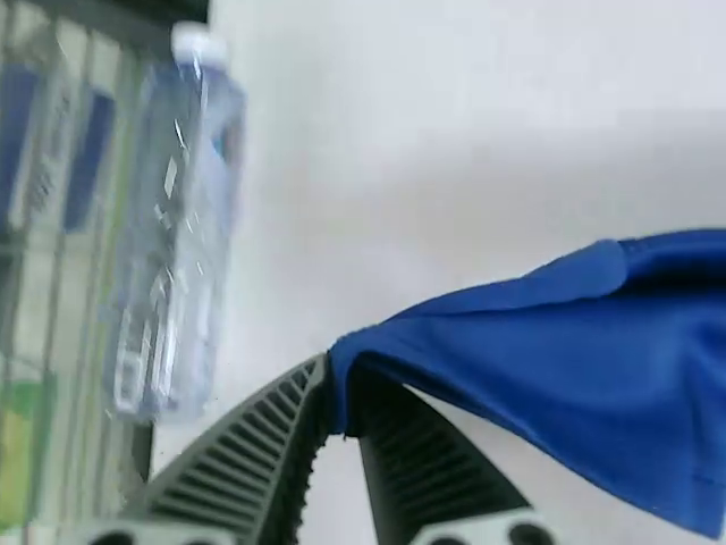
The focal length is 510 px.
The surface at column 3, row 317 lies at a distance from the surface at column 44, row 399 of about 7.1 cm.
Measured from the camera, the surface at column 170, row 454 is 34.2 cm away.
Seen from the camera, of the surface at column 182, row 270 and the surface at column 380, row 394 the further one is the surface at column 182, row 270.
